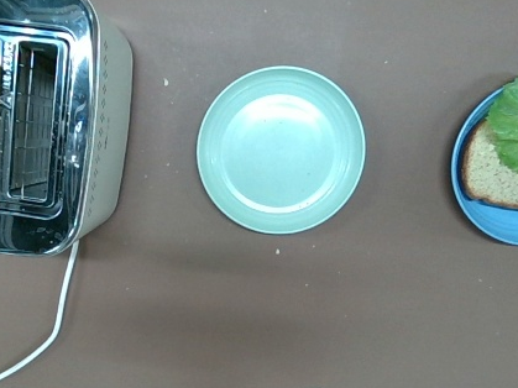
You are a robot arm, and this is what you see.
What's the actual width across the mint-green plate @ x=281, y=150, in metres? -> The physical width of the mint-green plate @ x=281, y=150 comes out to 0.198 metres.
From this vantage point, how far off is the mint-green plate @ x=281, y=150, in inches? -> In this image, the depth of the mint-green plate @ x=281, y=150 is roughly 23.0 inches.
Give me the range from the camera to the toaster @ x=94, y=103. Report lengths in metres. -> In this image, the depth of the toaster @ x=94, y=103 is roughly 0.422 metres.
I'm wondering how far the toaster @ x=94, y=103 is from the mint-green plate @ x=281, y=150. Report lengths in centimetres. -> The direct distance between the mint-green plate @ x=281, y=150 and the toaster @ x=94, y=103 works out to 25.4 centimetres.
